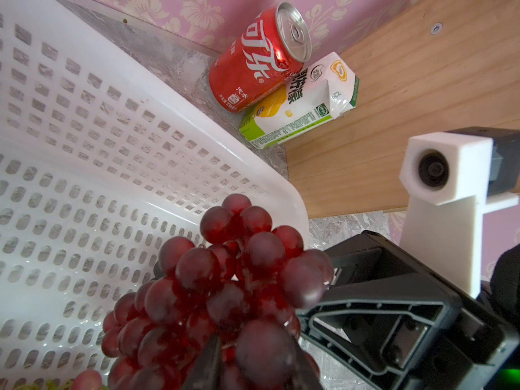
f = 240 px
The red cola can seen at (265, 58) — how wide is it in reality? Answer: 6.0 centimetres
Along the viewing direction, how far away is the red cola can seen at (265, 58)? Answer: 23.4 centimetres
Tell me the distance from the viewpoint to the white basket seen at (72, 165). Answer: 19.0 centimetres
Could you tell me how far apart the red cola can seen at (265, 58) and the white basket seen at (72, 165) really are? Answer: 19.4 centimetres
